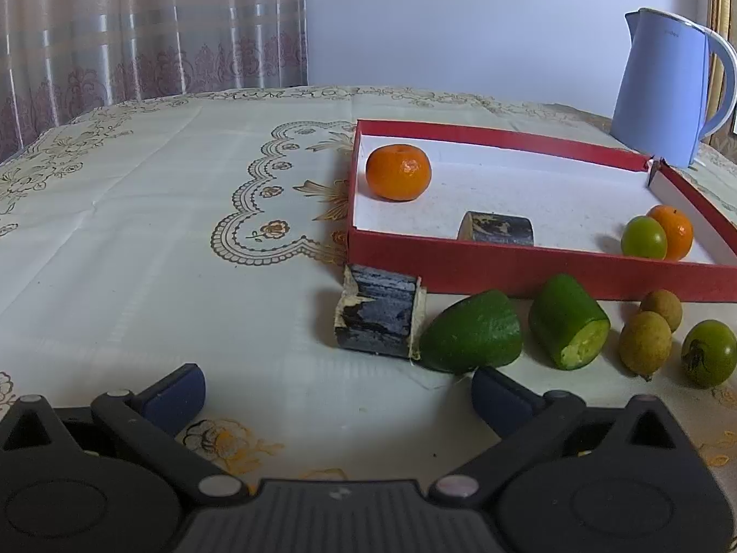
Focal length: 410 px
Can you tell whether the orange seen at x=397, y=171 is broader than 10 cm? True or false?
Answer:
false
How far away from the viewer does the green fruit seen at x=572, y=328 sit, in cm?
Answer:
14.6 cm
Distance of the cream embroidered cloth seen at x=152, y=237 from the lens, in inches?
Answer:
9.4 in
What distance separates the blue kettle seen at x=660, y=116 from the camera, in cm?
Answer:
41.2 cm
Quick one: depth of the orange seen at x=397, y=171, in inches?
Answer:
10.0 in
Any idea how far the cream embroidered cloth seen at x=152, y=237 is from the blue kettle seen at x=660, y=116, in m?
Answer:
0.633 m
